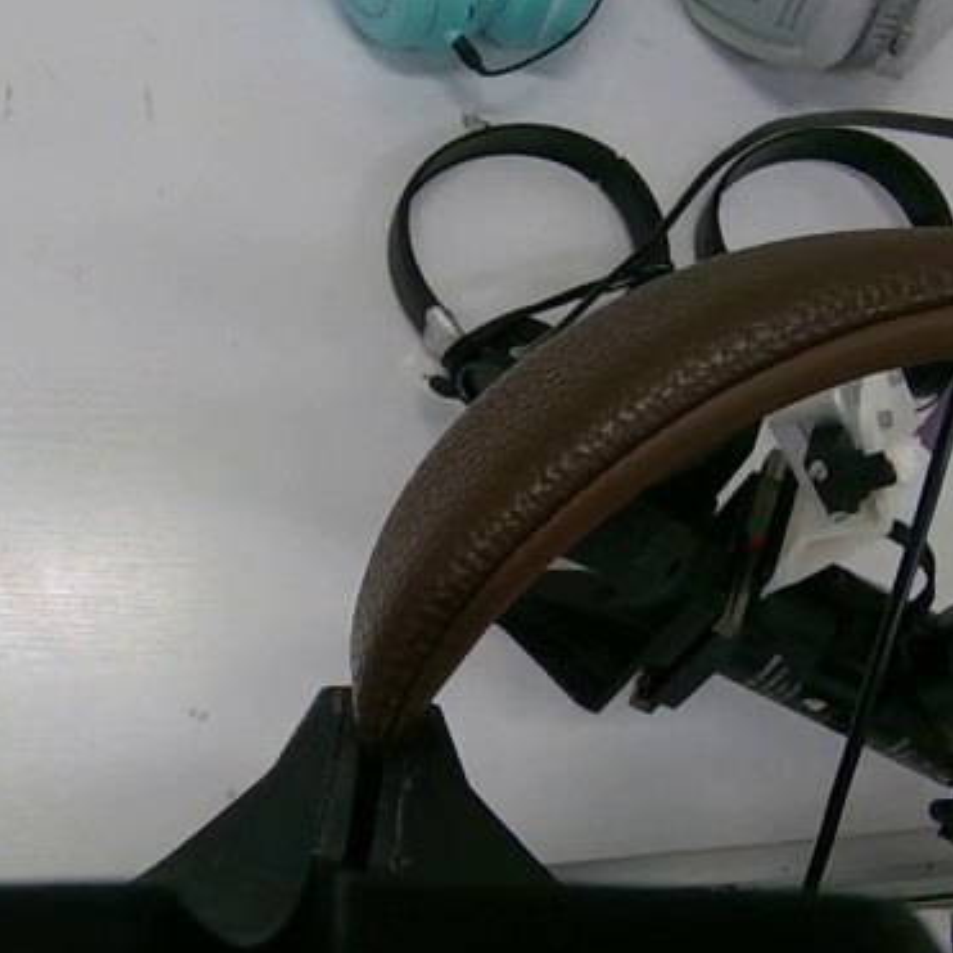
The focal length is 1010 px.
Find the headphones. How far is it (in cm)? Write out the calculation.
Position in the image: (792, 21)
Edge pixels: (702, 26), (951, 26)
Apparent span = 951 − 702 = 249 px
True span ≈ 12.7 cm
Distance = focal length × true span / apparent span = 1010 × 12.7 / 249 = 51.5 cm
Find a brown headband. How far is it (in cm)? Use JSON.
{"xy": [746, 335], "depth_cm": 10.6}
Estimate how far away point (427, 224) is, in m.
0.519
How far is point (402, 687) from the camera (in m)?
0.116
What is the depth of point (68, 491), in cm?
46.3
